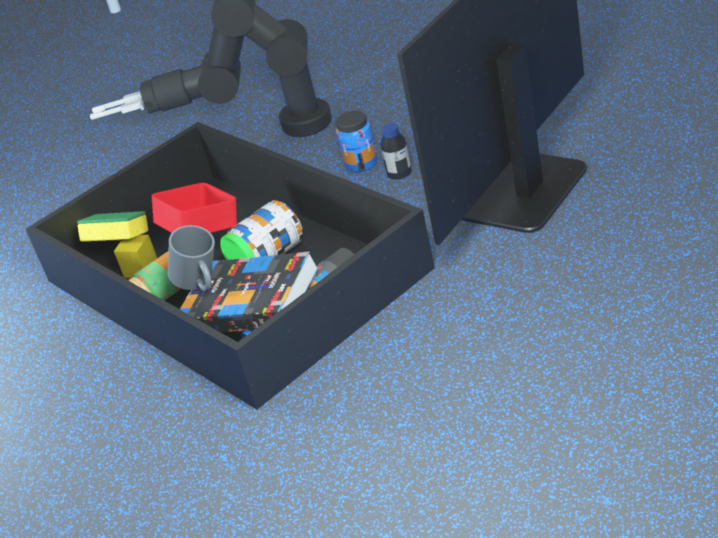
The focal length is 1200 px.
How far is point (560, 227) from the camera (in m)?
2.016
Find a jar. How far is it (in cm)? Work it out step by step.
Pixel: (263, 233)
Edge pixels: (231, 259), (295, 214)
Span in the image = √((295 - 231)² + (259 - 214)²) = 78 px
Actual span ≈ 13.3 cm
Depth = focal length · actual span / span in the image = 1200 · 13.3 / 78 = 204.6 cm
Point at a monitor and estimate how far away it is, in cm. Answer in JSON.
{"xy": [492, 110], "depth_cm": 196.6}
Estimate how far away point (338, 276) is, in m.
1.836
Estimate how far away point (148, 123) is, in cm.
261.5
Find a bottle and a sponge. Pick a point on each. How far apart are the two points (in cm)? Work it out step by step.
Bottle: at (395, 152), depth ≈ 220.1 cm
Sponge: at (112, 226), depth ≈ 210.7 cm
Difference in the image plane ≈ 51.7 cm
Depth difference = 220.1 - 210.7 = 9.4 cm
Straight-line distance = √(difference in the image plane² + depth difference²) = √(51.7² + 9.4²) = 52.5 cm
